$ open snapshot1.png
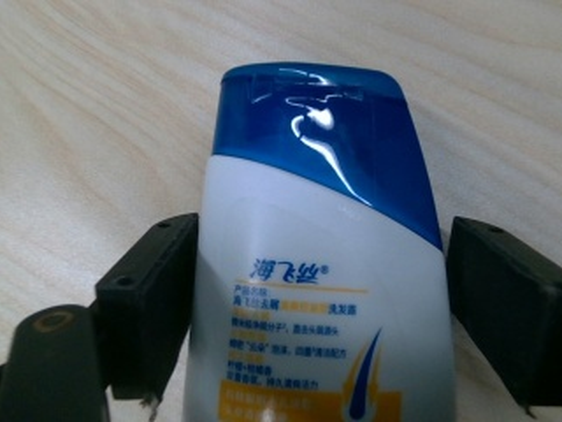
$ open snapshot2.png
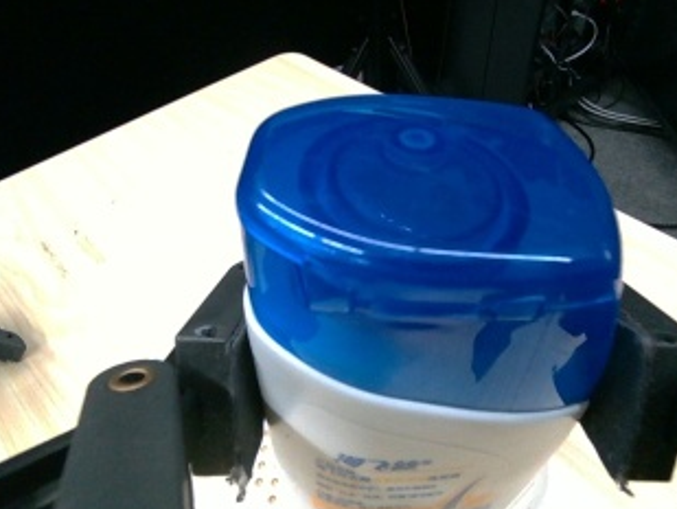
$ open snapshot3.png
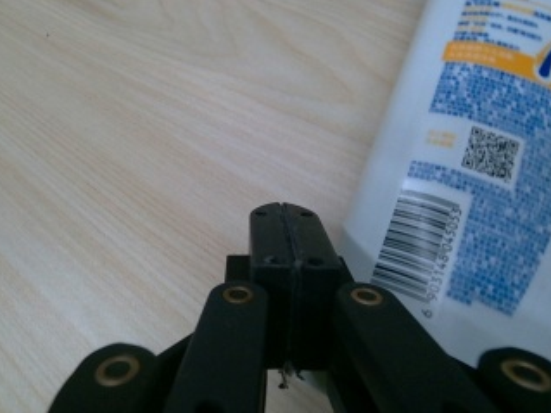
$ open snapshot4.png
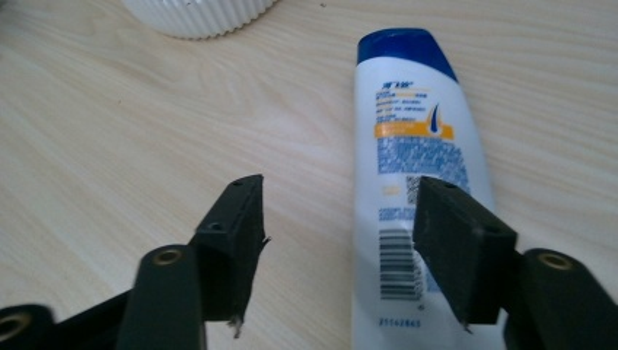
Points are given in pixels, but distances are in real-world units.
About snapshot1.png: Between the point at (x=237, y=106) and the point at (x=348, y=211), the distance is 3 centimeters.
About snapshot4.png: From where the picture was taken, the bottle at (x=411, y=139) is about 14 centimeters away.
